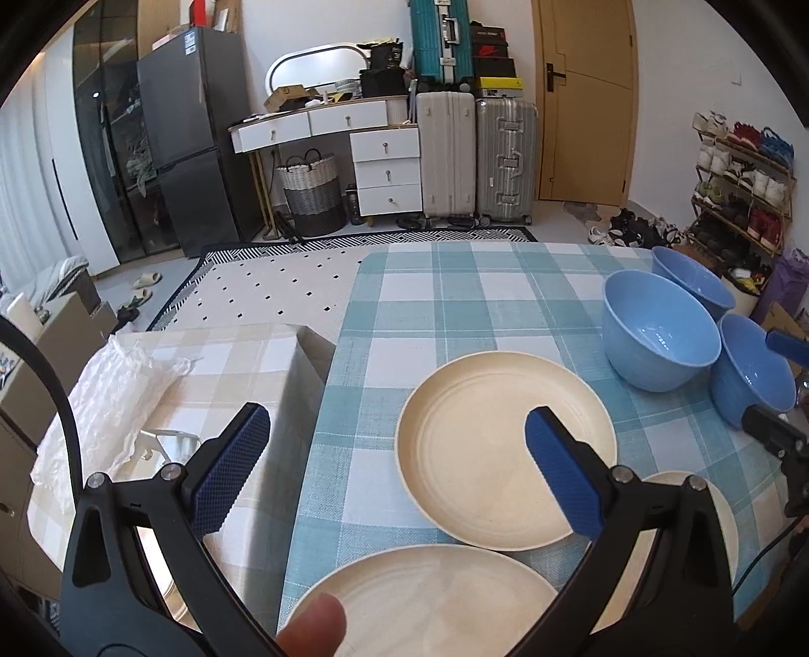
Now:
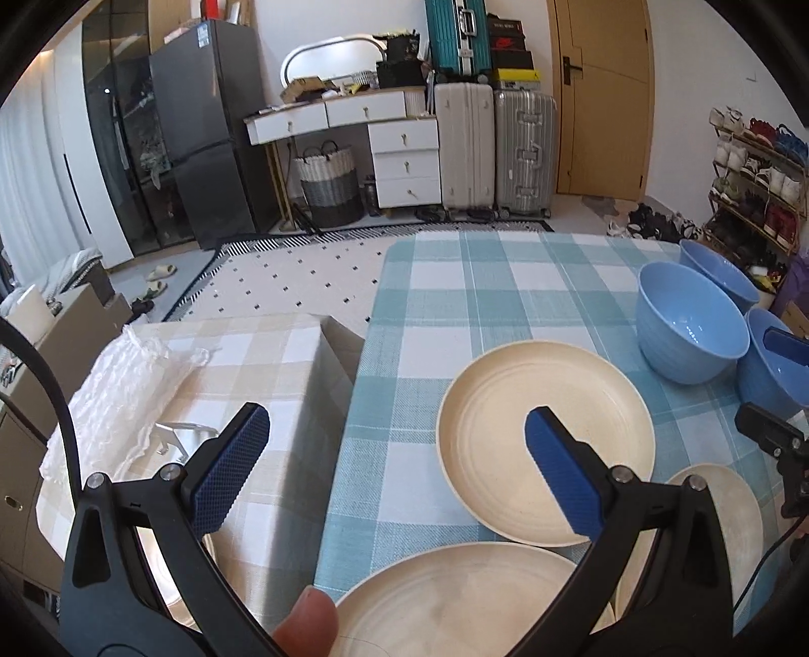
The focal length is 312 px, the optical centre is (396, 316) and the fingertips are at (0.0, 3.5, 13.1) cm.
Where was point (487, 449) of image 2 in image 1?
[446, 456]
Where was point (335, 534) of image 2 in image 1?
[303, 534]
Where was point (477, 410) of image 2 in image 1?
[437, 419]
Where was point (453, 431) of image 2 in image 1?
[413, 439]
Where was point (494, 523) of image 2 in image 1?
[450, 527]
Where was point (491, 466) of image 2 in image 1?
[449, 472]
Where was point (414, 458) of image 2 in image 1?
[376, 463]
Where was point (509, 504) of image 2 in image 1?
[467, 508]
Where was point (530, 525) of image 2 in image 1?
[486, 529]
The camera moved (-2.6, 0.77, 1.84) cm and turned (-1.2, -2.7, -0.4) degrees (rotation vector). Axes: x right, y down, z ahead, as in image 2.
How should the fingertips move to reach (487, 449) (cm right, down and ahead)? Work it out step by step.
Same point in image 1: (446, 456)
Lens distortion: too large to triangulate
Depth ~ 28.5 cm
Right of the camera ~ 9.2 cm
Down from the camera ~ 13.4 cm
Offset = (right, down, depth) - fingertips = (9.2, 13.4, 28.5) - (0.0, 3.5, 13.1) = (9.2, 9.9, 15.4) cm
Would closing now pinch that exact spot? no
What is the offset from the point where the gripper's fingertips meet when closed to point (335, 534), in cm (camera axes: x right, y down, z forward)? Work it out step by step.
Same point in image 1: (303, 534)
Lens distortion: too large to triangulate
Depth ~ 23.6 cm
Right of the camera ~ -5.7 cm
Down from the camera ~ 20.5 cm
Offset = (right, down, depth) - fingertips = (-5.7, 20.5, 23.6) - (0.0, 3.5, 13.1) = (-5.7, 17.0, 10.5) cm
Would closing now pinch that exact spot? no
